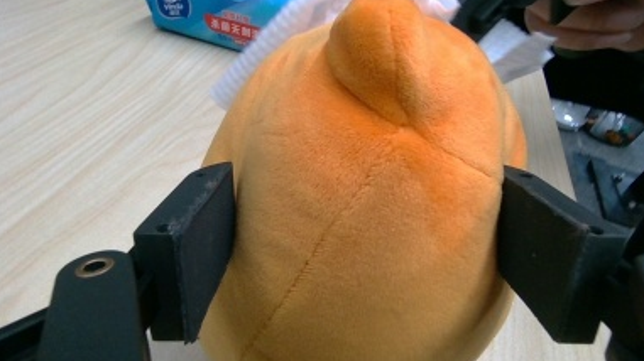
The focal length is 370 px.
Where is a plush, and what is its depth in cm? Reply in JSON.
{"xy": [371, 139], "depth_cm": 7.6}
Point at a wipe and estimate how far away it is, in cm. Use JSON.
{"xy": [518, 51], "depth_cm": 13.7}
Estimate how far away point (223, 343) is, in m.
0.086
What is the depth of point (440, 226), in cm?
7.6
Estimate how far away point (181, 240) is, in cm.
6.3
